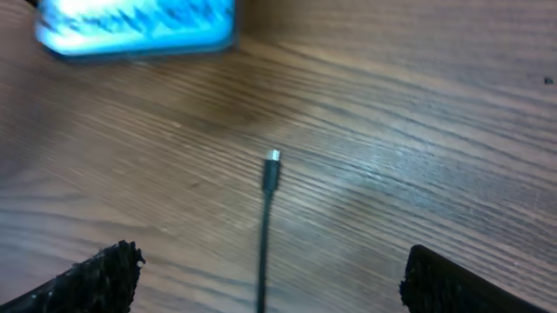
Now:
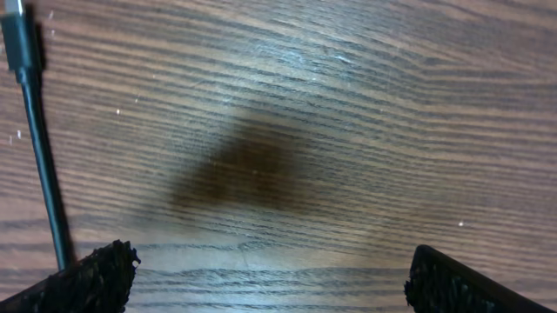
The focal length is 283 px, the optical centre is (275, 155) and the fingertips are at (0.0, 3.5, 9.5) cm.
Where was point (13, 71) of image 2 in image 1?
[262, 189]
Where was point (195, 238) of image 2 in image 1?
out of view
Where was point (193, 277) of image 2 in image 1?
out of view
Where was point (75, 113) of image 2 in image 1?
[286, 219]
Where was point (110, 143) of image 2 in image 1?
[302, 243]
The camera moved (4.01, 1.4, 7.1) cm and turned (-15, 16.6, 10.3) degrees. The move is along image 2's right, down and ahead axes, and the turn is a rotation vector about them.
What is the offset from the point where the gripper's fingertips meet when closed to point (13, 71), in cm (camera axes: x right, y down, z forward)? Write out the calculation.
Same point in image 1: (262, 189)
Lens distortion: small
Corrected for the turn = (262, 189) rotated by (15, -16.6, -10.3) degrees = (176, 124)
Parallax in x = 176 − 13 = 163 px
Pixels from centre = 176 − 275 = -99 px
Depth = (focal length × move right − pixels from centre × move ahead) / parallax = (283 × 4.01 − (-99) × 7.1) / 163 = (1134.83 − (-702.9)) / 163 = 1837.73 / 163 = 11.3 cm
Right of the camera ≈ -10.6 cm
Down from the camera ≈ -3.4 cm
Offset = (right, down, depth) − fingertips = (-10.6, -3.4, 11.3) − (0.0, 3.5, 9.5) = (-10.6, -6.9, 1.8) cm
If I closed now, would that point be between the fingertips? no
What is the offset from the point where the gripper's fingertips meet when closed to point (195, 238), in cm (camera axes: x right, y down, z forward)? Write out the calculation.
Same point in image 1: out of view, so can't triangulate
Estimated depth ≈ 12.6 cm
Right of the camera = (x − centre x) × depth / focal length = (195 − 275) × 12.6 / 283 = -3.6 cm
Down from the camera = (y − centre y) × depth / focal length = (238 − 155) × 12.6 / 283 = 3.7 cm
Offset = (right, down, depth) − fingertips = (-3.6, 3.7, 12.6) − (0.0, 3.5, 9.5) = (-3.6, 0.2, 3.1) cm
If I closed now, would that point be between the fingertips? no
